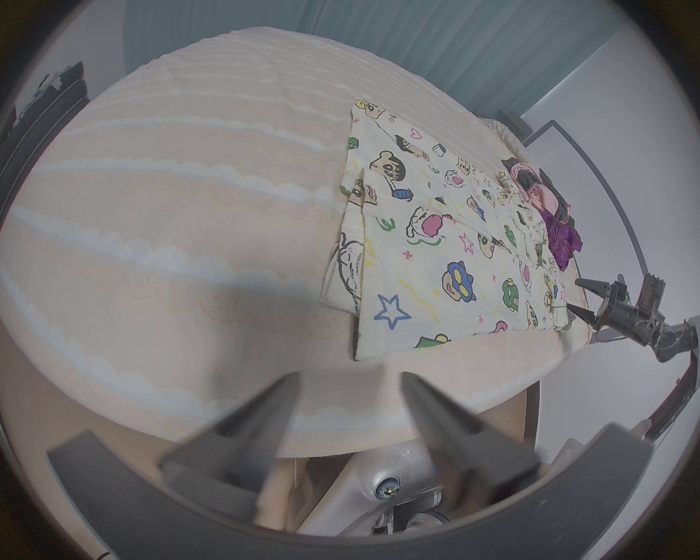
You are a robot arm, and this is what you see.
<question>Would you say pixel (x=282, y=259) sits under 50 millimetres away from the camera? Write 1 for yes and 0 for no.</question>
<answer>0</answer>
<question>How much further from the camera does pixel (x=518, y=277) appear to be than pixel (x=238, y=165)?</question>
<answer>around 87 millimetres</answer>
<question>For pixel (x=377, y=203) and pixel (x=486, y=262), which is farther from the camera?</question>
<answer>pixel (x=486, y=262)</answer>
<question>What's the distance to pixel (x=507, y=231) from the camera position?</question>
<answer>around 283 millimetres</answer>
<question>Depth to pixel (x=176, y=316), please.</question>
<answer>around 80 millimetres</answer>
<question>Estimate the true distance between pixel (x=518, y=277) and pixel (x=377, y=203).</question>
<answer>around 238 millimetres</answer>
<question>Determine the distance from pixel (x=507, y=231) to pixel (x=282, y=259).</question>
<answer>around 386 millimetres</answer>
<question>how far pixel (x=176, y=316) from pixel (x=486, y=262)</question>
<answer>around 276 millimetres</answer>
